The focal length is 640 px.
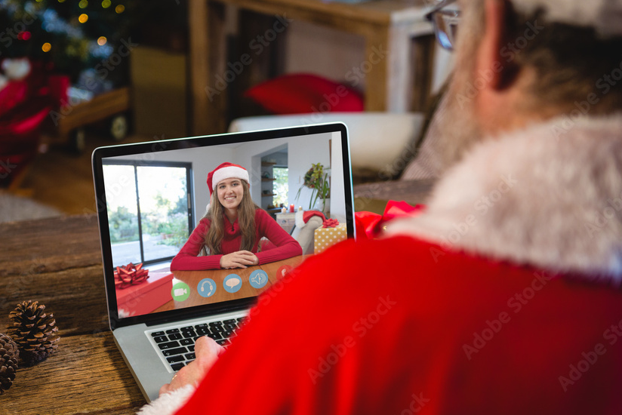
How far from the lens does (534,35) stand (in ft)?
1.39

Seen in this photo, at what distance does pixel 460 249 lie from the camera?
1.42 ft

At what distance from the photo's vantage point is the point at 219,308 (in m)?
0.92

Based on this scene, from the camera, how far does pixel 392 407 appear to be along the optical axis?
434 millimetres

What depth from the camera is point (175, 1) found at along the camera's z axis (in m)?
3.76

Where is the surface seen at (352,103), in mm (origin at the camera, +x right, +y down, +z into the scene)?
(159, -395, 2428)

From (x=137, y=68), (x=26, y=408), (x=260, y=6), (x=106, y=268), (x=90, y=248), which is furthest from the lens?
(x=137, y=68)

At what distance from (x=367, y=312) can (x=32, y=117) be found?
267 centimetres

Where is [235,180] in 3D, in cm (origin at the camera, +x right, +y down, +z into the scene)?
(-11, -4, 91)

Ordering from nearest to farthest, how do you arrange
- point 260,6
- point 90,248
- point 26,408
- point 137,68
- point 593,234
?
1. point 593,234
2. point 26,408
3. point 90,248
4. point 260,6
5. point 137,68

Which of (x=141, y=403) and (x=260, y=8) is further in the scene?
(x=260, y=8)

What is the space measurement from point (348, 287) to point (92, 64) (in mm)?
3003

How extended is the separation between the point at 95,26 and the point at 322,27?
3.70 feet

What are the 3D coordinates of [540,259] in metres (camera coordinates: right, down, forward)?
(0.15, 0.03, 0.42)

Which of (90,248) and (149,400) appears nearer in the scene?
(149,400)

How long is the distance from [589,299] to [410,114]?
165cm

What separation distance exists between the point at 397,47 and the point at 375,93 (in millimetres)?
197

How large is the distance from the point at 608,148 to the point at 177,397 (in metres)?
0.50

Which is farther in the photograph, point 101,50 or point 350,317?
point 101,50

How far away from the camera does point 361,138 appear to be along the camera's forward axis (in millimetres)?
1930

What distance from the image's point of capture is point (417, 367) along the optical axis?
1.39 feet

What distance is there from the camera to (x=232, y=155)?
2.98 feet

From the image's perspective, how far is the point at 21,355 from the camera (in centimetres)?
78
